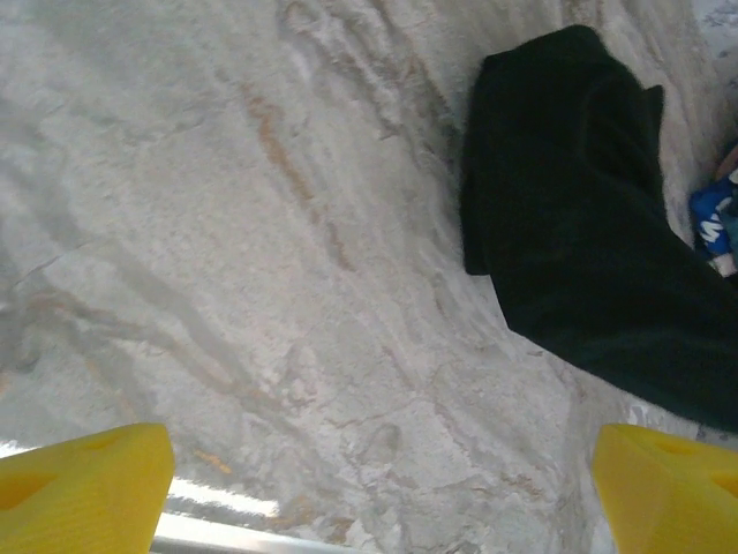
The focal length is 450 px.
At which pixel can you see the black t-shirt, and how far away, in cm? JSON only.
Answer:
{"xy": [588, 208], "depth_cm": 26.1}

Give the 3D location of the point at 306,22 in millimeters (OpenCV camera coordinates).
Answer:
(-40, -148, 261)

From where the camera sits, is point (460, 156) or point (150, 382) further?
point (460, 156)

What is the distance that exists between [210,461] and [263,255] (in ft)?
0.382

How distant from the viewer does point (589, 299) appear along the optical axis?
0.262 metres

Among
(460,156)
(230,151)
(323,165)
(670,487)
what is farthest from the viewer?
(460,156)

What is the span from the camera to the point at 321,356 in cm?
28.3

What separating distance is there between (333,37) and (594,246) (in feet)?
0.649

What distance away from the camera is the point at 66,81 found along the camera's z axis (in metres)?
0.196

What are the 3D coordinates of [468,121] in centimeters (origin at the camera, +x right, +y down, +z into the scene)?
(7.1, -11.7, 33.8)

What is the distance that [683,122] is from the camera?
57.7cm

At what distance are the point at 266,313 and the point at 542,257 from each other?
16.9cm

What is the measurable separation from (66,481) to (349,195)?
0.237 m

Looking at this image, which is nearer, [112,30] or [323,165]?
[112,30]

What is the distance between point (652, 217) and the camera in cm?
24.7

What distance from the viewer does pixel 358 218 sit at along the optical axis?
0.292 metres

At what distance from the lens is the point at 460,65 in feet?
1.106

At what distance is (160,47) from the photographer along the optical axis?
21.7 centimetres
